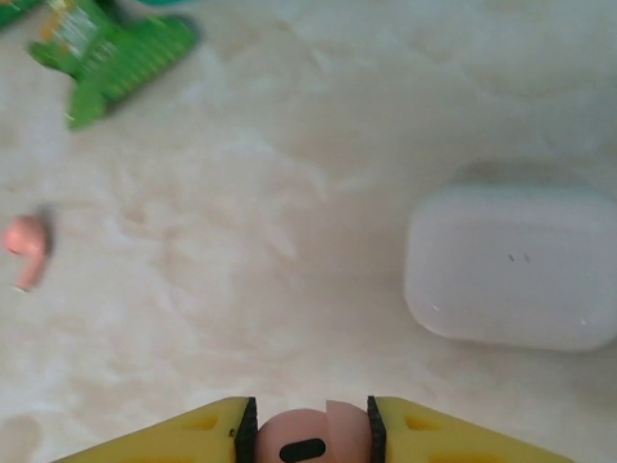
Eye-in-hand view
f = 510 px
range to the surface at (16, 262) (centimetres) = 22.9
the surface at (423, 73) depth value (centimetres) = 17.8
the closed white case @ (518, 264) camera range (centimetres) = 13.4
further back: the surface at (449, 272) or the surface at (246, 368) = surface at (246, 368)
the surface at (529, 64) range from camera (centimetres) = 16.5
